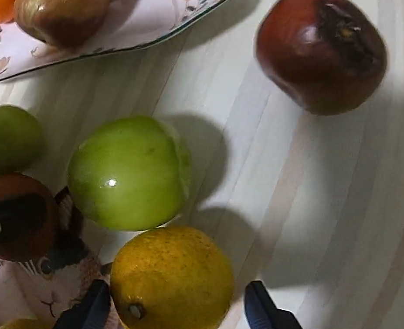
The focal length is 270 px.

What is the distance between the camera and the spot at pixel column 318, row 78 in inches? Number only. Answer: 4.1
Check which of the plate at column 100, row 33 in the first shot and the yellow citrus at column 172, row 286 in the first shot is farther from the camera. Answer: plate
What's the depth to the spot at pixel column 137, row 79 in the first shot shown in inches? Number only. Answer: 6.7
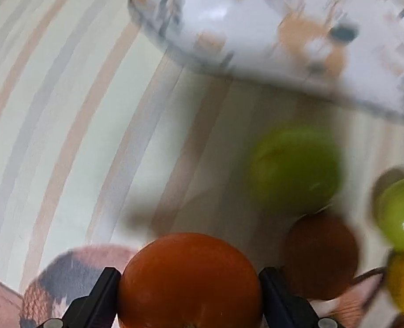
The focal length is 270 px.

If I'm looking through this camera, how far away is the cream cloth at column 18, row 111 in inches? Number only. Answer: 6.8
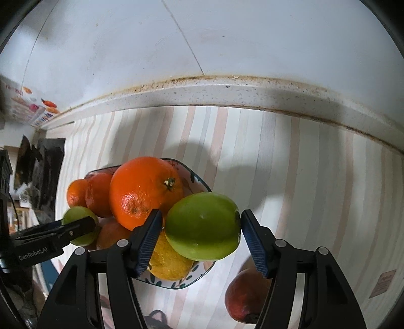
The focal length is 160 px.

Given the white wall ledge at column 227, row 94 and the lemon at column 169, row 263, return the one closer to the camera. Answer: lemon
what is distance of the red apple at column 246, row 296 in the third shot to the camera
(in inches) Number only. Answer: 3.8
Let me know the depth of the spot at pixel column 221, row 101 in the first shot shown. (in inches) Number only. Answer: 6.2
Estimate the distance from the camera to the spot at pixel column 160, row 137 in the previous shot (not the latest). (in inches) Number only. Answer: 7.0
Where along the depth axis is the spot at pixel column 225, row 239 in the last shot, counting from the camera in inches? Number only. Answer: 3.7
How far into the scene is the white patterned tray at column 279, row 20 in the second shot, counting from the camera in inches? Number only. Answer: 7.5
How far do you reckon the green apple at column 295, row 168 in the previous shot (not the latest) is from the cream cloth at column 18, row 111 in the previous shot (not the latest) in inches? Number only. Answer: 7.7
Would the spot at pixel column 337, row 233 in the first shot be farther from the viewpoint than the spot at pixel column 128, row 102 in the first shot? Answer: Nope
